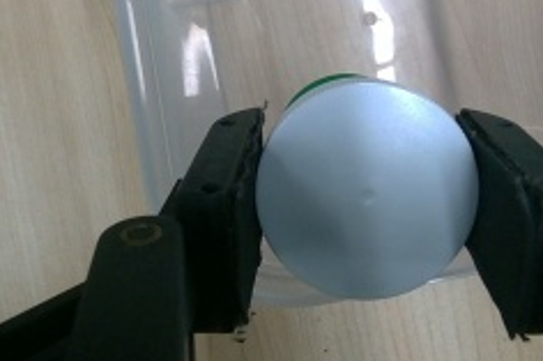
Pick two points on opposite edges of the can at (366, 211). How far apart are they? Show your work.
Actual size ≈ 3.9 cm
Edges: (366, 79), (366, 300)
Size in pixels = 300 − 79 = 221 px
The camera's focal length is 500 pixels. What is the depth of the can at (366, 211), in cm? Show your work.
Depth = focal length × actual size / size in pixels = 500 × 3.9 / 221 = 8.8 cm
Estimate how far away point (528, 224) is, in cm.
7.2
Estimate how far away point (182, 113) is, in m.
0.216
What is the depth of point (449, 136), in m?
0.088
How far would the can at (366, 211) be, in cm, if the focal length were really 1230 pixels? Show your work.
Depth = focal length × actual size / size in pixels = 1230 × 3.9 / 221 = 21.7 cm
